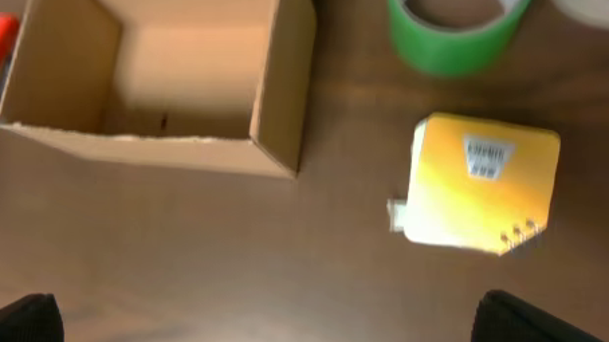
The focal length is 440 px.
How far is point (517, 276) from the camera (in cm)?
27.4
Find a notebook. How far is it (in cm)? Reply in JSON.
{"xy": [484, 161], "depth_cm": 27.6}
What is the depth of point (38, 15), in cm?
32.2
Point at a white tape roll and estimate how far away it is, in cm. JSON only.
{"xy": [606, 8], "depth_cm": 27.8}
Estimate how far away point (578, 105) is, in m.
0.285
